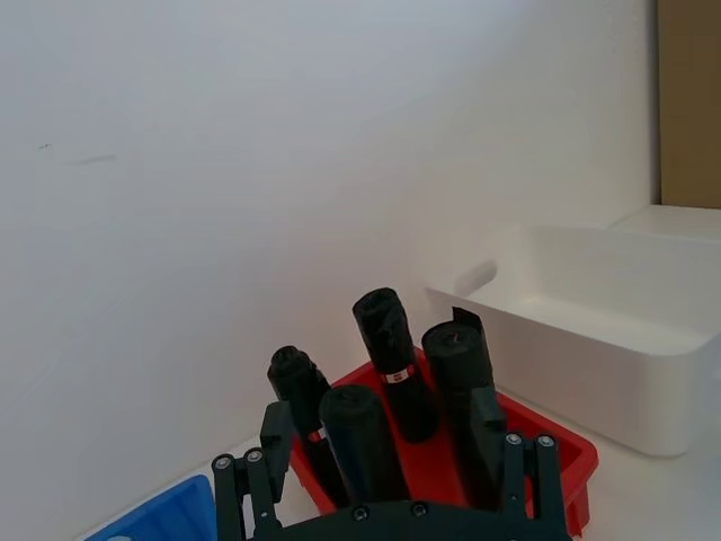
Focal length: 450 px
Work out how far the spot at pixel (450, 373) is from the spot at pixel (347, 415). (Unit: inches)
3.1

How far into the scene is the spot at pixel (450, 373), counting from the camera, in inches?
11.9

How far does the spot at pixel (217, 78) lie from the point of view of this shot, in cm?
44.8

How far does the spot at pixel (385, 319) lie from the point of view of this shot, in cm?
38.8

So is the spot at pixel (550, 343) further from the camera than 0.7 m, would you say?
Nope.

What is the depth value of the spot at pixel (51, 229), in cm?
40.5

